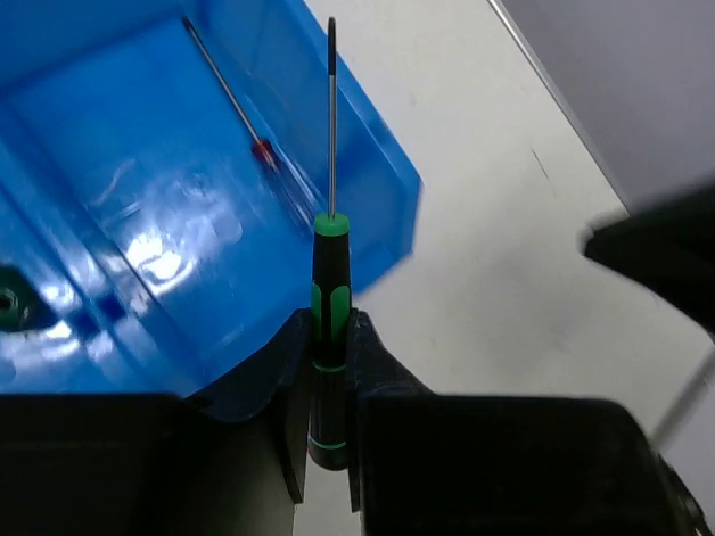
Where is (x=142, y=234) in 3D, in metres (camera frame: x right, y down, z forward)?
(-0.132, -0.020, 0.271)

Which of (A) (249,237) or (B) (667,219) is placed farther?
(A) (249,237)

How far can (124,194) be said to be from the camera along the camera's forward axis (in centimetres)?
27.0

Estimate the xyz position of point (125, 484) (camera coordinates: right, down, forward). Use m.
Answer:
(-0.017, 0.016, 0.032)

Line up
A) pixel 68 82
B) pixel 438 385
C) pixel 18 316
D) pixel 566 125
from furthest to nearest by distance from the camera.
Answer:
pixel 566 125 → pixel 438 385 → pixel 68 82 → pixel 18 316

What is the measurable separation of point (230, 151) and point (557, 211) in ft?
0.896

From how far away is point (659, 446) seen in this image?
40.2 cm

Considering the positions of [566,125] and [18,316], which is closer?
[18,316]

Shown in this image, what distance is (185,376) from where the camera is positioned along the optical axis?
0.185 m

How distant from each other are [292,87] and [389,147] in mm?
74

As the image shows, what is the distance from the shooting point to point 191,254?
280mm

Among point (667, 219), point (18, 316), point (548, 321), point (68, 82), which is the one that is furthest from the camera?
point (548, 321)

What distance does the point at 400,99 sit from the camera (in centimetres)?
34.5

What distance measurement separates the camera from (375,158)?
218 mm

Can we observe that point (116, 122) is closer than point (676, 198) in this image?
No

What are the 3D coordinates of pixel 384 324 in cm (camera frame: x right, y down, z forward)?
(1.9, 4.1, 32.4)

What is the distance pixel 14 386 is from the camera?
0.791 feet

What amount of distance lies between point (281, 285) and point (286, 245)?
0.027 m

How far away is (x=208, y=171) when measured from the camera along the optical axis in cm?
28.8

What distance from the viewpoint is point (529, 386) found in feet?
1.184

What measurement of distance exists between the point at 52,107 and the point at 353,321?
250 mm

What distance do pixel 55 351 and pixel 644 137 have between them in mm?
497

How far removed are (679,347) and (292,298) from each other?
1.218ft
